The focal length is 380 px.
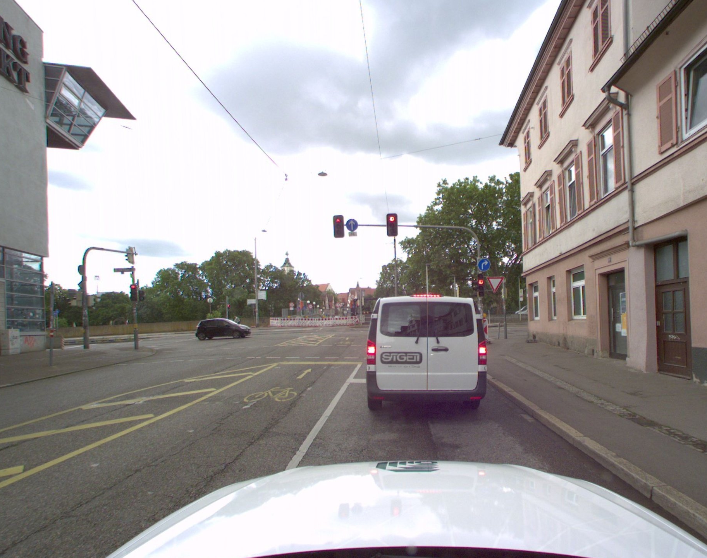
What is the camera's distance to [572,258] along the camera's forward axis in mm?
12520

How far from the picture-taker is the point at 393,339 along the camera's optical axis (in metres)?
5.48

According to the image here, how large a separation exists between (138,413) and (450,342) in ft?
16.9

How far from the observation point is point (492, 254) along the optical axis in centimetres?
4195

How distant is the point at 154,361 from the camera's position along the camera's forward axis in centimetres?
1500

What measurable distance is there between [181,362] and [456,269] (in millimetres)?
33590

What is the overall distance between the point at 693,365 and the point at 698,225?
108 inches

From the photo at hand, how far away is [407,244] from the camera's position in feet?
151

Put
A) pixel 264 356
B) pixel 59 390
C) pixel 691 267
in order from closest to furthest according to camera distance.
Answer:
pixel 691 267, pixel 59 390, pixel 264 356

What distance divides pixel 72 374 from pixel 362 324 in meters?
29.4

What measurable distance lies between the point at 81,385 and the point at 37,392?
779mm

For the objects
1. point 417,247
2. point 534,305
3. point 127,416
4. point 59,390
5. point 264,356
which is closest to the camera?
point 127,416

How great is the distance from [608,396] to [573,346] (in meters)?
7.05

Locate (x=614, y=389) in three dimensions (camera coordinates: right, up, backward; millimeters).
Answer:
(5080, -2095, -6533)

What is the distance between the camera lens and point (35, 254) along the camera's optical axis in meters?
19.7

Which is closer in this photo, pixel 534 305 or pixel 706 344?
pixel 706 344

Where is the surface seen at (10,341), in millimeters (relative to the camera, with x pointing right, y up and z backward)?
(-14789, -2842, -18366)

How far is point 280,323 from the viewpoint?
47139 millimetres

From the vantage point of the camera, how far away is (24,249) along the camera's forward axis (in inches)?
748

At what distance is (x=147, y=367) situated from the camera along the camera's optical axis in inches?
514

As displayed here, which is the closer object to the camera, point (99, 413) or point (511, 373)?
point (99, 413)

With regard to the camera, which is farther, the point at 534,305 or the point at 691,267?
the point at 534,305

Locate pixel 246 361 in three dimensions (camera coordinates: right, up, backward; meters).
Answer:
(-3.43, -2.74, -12.78)
